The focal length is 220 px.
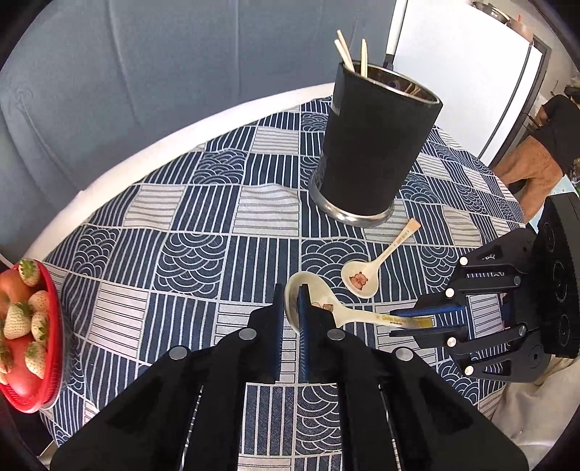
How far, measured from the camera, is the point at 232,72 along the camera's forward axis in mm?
315

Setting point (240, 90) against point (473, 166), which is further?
point (473, 166)

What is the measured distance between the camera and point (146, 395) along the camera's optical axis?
45mm

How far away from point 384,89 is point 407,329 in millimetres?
182

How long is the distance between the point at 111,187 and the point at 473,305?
543 mm

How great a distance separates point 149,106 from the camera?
10.11 inches

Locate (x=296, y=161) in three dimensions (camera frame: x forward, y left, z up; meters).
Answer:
(0.308, -0.011, 0.106)

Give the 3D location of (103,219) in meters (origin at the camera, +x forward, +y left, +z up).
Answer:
(0.227, 0.254, 0.023)

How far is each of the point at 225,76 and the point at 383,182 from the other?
0.329m

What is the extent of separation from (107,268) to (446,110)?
995mm

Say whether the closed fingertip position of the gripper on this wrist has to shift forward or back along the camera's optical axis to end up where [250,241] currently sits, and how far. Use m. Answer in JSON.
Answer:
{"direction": "forward", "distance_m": 0.101}

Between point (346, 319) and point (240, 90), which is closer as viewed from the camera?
point (346, 319)

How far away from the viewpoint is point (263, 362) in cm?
7.0

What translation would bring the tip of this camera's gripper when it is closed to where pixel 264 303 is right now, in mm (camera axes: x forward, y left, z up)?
(68, 22, -27)

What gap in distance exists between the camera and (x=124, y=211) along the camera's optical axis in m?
0.235

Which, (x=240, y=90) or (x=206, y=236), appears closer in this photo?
(x=206, y=236)

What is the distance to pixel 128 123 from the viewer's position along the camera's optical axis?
249 mm

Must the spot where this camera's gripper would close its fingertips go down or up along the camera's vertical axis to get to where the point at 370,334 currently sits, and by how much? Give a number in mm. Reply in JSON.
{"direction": "down", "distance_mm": 57}

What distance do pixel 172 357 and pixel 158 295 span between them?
0.153 meters

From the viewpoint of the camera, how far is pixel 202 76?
11.18 inches

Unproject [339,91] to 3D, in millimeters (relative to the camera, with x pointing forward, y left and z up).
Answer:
(165, -45, 128)

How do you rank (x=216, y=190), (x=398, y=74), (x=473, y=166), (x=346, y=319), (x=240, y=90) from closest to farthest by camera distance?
1. (x=346, y=319)
2. (x=398, y=74)
3. (x=216, y=190)
4. (x=240, y=90)
5. (x=473, y=166)

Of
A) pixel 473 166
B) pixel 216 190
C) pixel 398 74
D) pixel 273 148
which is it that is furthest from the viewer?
pixel 473 166

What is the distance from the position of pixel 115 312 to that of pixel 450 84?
1.013m

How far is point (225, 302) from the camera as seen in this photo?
0.195 metres

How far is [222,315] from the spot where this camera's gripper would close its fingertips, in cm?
9.1

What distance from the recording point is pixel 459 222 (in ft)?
0.902
